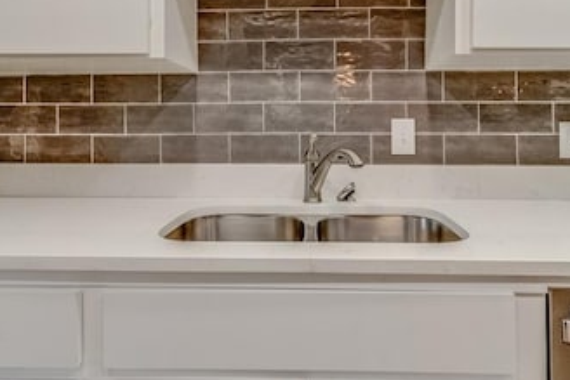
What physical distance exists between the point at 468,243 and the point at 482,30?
57 centimetres

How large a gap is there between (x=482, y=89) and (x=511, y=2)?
1.32ft

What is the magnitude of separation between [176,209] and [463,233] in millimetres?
801

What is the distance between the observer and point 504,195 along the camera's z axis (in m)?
1.65

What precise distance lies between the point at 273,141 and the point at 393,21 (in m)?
0.55

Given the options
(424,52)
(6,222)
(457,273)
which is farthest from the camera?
(424,52)

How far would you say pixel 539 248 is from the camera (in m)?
1.06

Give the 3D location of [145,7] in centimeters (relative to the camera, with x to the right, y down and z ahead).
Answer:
(-37, -48, 128)

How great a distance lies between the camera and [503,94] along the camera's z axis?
163 cm

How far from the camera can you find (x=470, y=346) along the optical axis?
101cm

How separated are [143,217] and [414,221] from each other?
805 mm

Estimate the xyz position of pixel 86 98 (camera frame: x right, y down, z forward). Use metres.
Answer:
(-0.67, -0.32, 1.67)

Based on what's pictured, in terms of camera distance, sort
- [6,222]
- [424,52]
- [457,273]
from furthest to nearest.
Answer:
[424,52] → [6,222] → [457,273]

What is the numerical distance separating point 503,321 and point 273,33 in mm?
1080

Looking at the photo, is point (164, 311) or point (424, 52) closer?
point (164, 311)

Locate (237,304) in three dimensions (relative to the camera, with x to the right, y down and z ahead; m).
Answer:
(-0.09, 0.22, 1.01)

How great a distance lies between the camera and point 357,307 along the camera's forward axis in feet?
3.31

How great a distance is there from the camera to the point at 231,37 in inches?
64.1

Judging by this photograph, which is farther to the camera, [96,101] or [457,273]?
[96,101]

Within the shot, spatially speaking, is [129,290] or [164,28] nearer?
[129,290]

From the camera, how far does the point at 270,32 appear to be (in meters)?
1.62

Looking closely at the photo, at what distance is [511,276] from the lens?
1.00m

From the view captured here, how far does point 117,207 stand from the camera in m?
1.52
